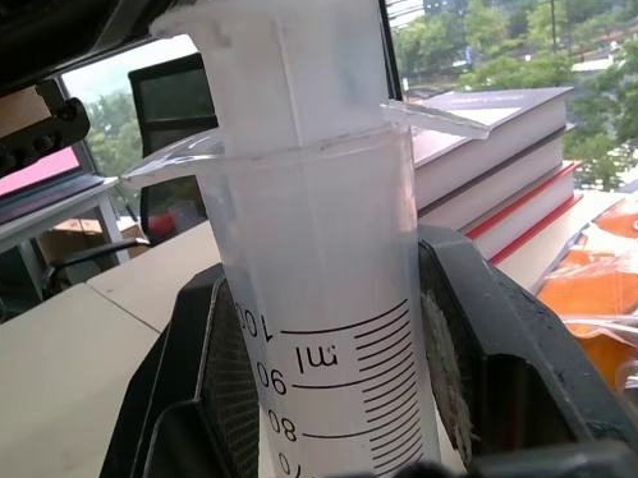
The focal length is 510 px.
Relative to the camera, the pale plunger at (288, 59) sits at a depth of 69mm.
Of the spot at (404, 258) and the spot at (500, 128), the camera is closer to the spot at (404, 258).
Of the spot at (371, 10) and the spot at (114, 233), the shallower in depth is the spot at (371, 10).
The spot at (244, 345) is at a depth of 88mm.
The spot at (249, 0) appears at a camera distance of 65mm.
